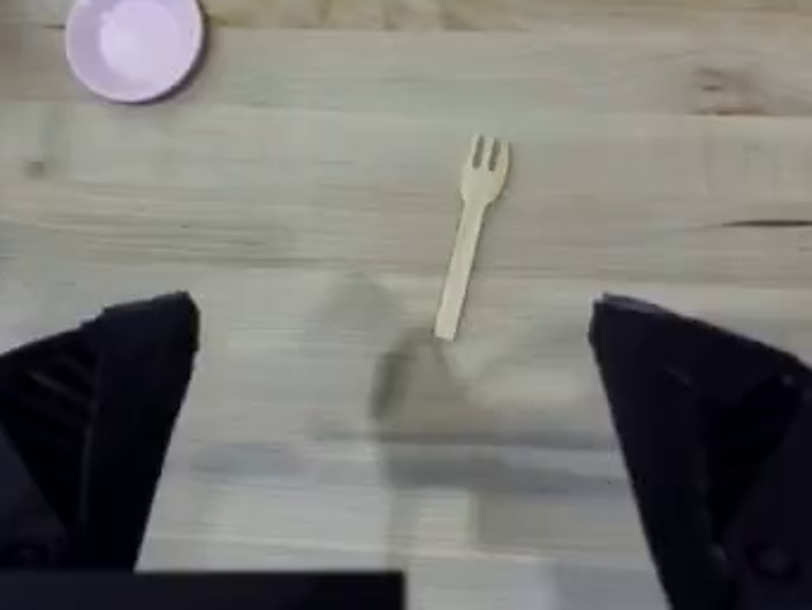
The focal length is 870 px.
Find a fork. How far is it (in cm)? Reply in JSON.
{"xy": [487, 162], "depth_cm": 46.8}
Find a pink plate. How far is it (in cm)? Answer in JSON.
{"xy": [134, 36], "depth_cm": 49.3}
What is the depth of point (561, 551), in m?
0.441
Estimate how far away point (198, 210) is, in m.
0.480
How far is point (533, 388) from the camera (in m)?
0.453
